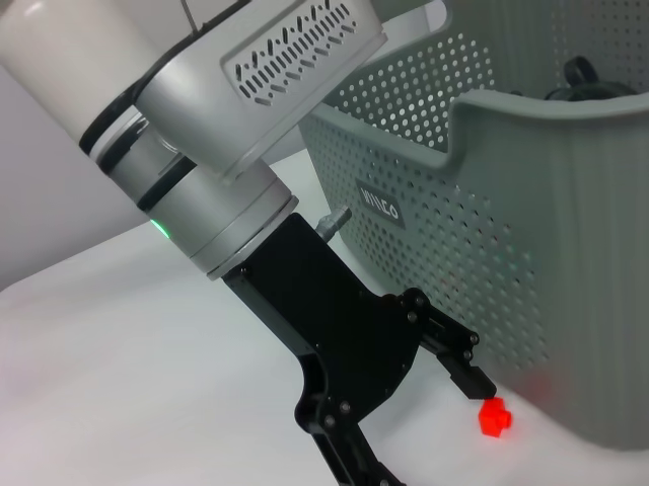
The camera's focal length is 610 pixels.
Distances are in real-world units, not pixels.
(1) Tell me the distance between the spot at pixel (x=427, y=401) and the spot at pixel (x=280, y=80).
Solution: 22.7cm
(2) Distance from camera: which is greater, the spot at pixel (x=280, y=80) or the spot at pixel (x=181, y=354)?
Solution: The spot at pixel (x=181, y=354)
(3) how far away is the spot at pixel (x=4, y=59) from the spot at pixel (x=260, y=355)
Solution: 27.6cm
(4) how about the spot at pixel (x=260, y=355), is it farther than 90cm from the camera
Solution: No
